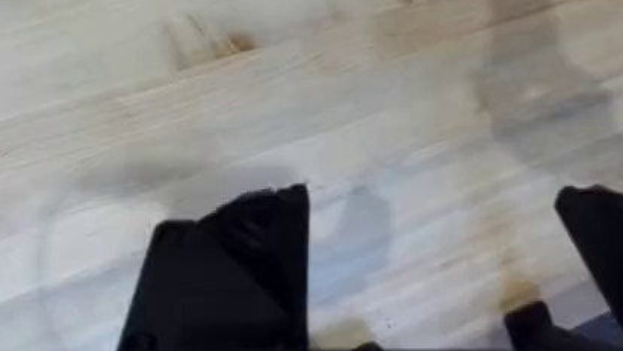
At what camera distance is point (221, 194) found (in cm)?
48.5

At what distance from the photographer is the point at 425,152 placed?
53.2 cm

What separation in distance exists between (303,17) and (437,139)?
175 mm

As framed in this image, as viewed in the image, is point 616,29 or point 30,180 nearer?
point 30,180

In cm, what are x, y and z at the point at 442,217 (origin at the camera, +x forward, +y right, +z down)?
(53.3, 12.6, 4.0)

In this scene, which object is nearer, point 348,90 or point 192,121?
point 192,121

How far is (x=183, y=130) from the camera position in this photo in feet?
1.577

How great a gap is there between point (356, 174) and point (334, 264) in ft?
0.277

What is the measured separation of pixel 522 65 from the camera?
1.837 ft

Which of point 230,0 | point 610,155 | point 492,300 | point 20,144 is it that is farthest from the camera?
point 610,155

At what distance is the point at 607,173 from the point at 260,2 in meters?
0.397

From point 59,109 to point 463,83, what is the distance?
373 millimetres

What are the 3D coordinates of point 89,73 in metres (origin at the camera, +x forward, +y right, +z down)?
(0.464, -0.188, -0.087)

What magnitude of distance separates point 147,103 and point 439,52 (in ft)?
0.925

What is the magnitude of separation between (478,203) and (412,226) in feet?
0.241

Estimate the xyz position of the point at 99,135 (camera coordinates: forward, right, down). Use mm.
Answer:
(464, -180, -34)

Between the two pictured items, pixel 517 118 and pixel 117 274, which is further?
pixel 517 118

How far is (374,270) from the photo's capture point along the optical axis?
51.6cm

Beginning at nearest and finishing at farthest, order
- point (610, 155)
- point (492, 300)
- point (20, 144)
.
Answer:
point (20, 144)
point (492, 300)
point (610, 155)

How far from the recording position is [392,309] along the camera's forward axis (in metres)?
0.519

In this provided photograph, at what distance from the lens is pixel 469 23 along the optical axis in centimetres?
54.8

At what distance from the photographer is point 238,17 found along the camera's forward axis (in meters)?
0.495

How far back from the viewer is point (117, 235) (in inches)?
18.31
